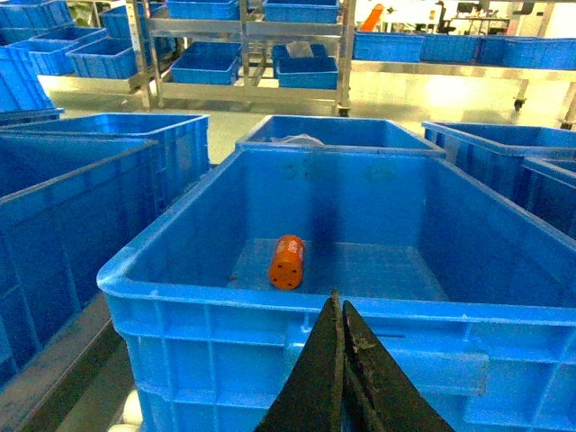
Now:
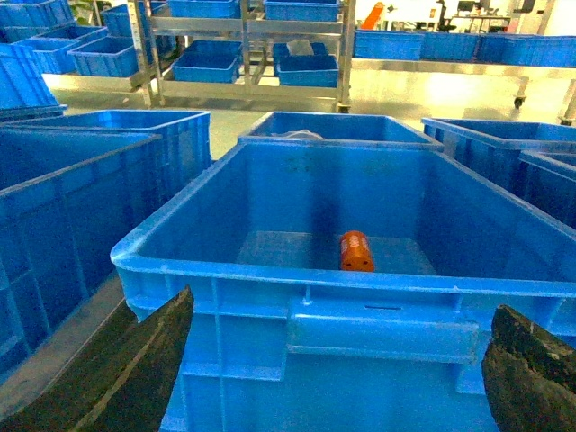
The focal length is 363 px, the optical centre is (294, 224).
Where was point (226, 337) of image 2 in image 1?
[220, 364]
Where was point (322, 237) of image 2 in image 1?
[322, 245]
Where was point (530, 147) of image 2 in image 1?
[533, 153]
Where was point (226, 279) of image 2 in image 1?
[219, 306]
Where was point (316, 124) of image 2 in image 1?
[315, 128]
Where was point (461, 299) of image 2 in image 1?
[469, 327]
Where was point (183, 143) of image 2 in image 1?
[180, 148]
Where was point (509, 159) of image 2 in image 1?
[512, 166]
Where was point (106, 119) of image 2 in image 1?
[103, 122]
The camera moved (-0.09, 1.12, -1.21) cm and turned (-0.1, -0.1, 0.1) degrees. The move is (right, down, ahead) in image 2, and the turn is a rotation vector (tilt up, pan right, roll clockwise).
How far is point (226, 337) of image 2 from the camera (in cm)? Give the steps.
Match in image 1: (220, 364)
Lens distortion: small
Corrected for the turn = (220, 364) rotated by (0.1, 0.1, -0.1) degrees = (221, 363)
Parallax in y = 363 - 337 = 26 px
Pixels from centre = 363 - 224 = 139 px
Depth = (focal length * move down - pixels from centre * move ahead) / parallax = (363 * 1.12 - 139 * (-1.21)) / 26 = (406.56 - (-168.19)) / 26 = 574.75 / 26 = 22.1 cm
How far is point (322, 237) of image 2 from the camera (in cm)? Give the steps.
Match in image 1: (322, 245)
Lens distortion: small
Corrected for the turn = (322, 245) rotated by (0.1, 0.1, -0.1) degrees = (323, 244)
Parallax in y = 244 - 237 = 7 px, too small to triangulate
Depth: about 61.5 cm
